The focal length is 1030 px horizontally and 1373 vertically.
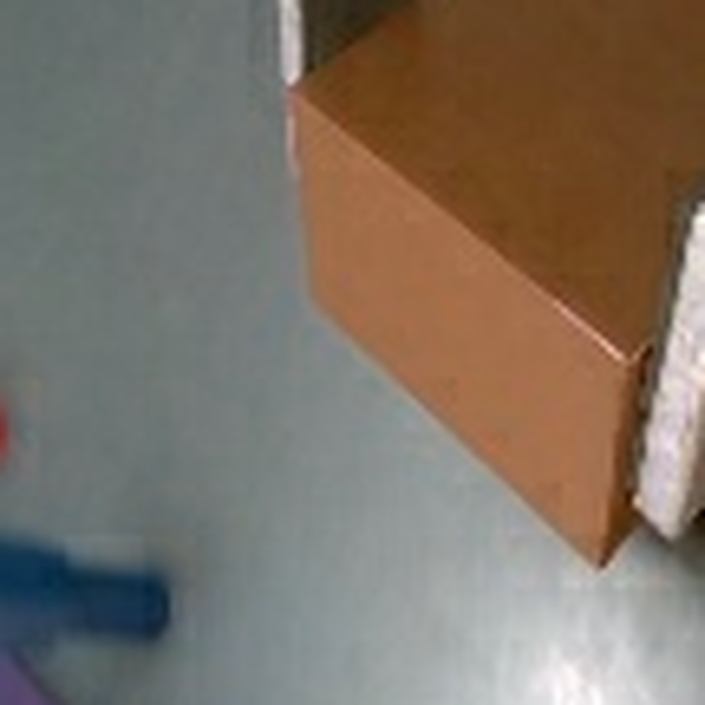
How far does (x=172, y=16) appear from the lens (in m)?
0.327

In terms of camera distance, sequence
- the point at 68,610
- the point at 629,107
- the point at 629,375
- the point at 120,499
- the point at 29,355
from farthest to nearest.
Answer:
1. the point at 29,355
2. the point at 120,499
3. the point at 68,610
4. the point at 629,107
5. the point at 629,375

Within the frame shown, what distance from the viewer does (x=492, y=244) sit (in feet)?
0.450

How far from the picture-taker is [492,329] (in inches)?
5.58

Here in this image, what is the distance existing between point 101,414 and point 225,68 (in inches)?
3.39

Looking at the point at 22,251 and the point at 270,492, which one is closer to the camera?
the point at 270,492

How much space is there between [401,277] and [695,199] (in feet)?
0.170

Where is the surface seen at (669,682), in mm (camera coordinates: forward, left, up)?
(237, -76, -60)

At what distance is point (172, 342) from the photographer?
1.012 ft

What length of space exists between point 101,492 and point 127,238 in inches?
2.30

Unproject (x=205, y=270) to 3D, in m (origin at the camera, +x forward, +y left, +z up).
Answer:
(0.308, 0.042, 0.017)

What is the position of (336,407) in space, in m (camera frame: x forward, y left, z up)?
(0.284, 0.004, -0.012)

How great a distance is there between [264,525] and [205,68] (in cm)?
10.6

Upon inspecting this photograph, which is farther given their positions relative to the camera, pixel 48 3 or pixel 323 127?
pixel 48 3

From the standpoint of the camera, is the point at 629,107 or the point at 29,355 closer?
the point at 629,107

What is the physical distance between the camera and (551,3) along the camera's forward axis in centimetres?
17.0

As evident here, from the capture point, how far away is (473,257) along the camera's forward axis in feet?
0.460

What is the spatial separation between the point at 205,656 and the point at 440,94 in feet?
0.557

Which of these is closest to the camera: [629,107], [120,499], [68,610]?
[629,107]

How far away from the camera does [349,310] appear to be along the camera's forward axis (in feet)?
0.556

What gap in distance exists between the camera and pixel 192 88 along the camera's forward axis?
319 millimetres

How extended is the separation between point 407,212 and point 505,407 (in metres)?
0.025

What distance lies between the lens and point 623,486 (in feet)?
0.444
